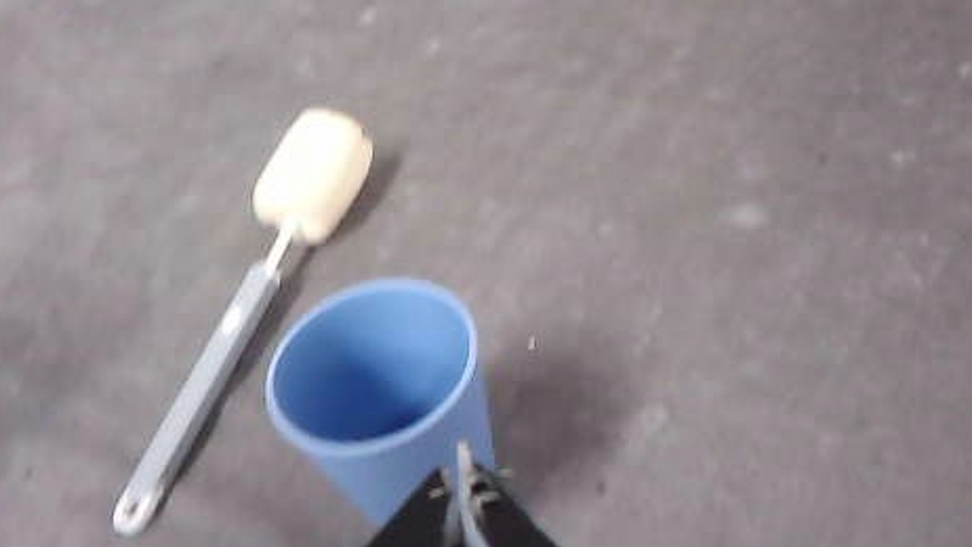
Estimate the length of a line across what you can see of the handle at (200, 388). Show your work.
Physical size ≈ 16.5 cm
Endpoints: (122, 532), (268, 265)
Apparent size = √((268 − 122)² + (532 − 265)²) = 304 px
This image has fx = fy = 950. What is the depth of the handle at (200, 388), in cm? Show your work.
Depth = focal length × physical size ÷ apparent size = 950 × 16.5 ÷ 304 = 51.6 cm
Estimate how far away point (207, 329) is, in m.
0.544
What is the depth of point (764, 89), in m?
0.571
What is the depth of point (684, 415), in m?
0.435
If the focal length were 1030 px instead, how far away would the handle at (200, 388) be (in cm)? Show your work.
Depth = focal length × physical size ÷ apparent size = 1030 × 16.5 ÷ 304 = 55.9 cm
